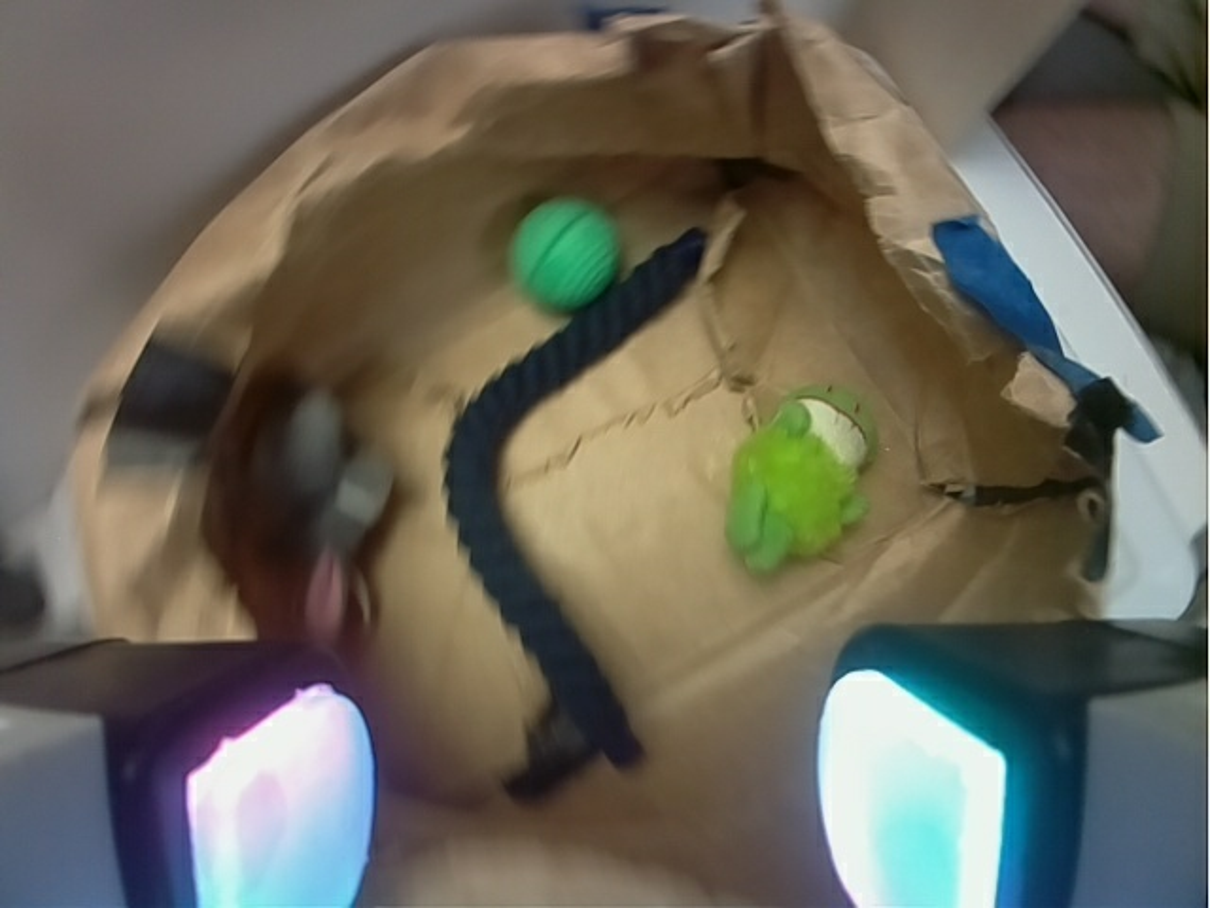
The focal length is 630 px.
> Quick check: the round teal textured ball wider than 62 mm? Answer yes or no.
no
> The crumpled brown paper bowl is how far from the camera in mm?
230 mm
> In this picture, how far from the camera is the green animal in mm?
206 mm
